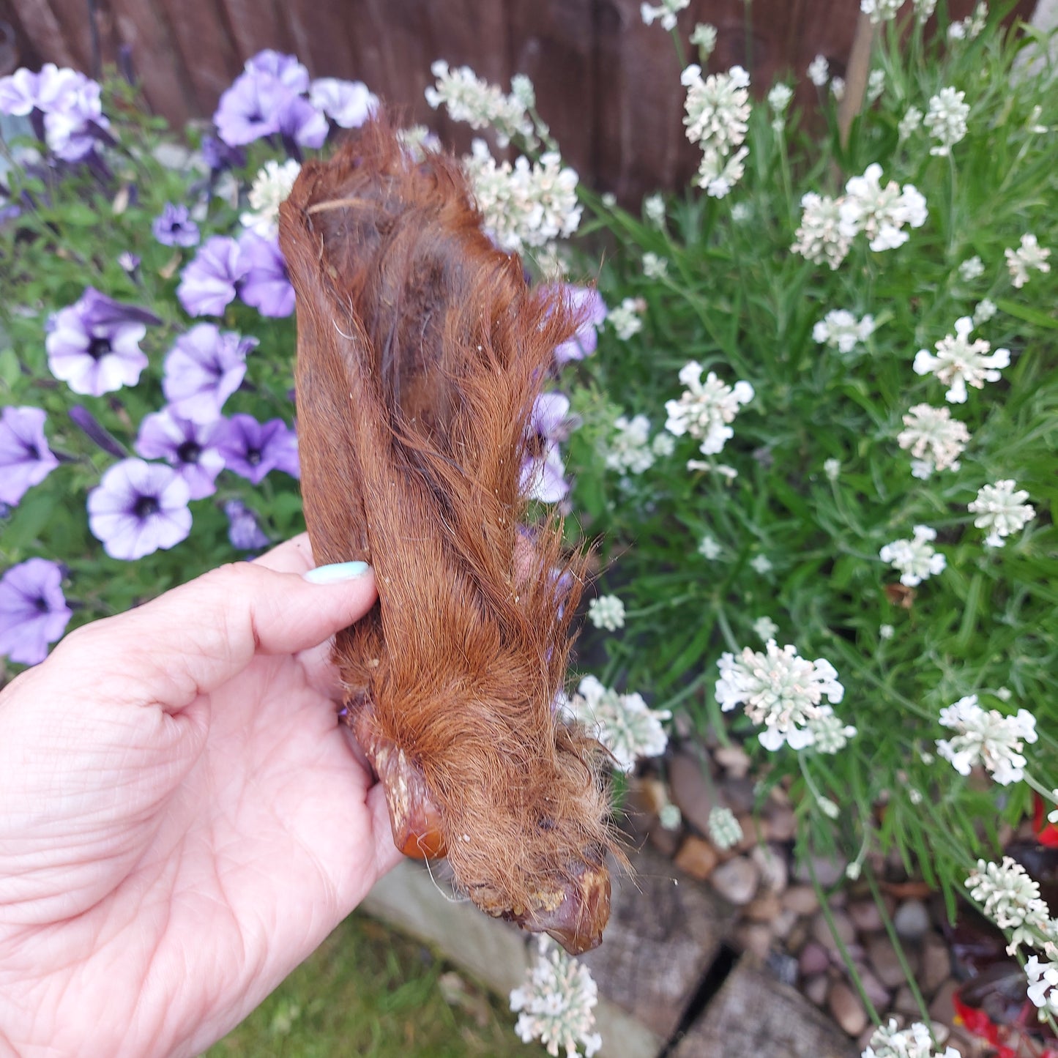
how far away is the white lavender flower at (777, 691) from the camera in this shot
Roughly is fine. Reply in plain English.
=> Roughly 27 centimeters.
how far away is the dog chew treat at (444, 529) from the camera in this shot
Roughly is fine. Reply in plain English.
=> Roughly 26 centimeters.
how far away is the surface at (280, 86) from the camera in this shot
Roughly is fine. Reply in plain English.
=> Roughly 36 centimeters.
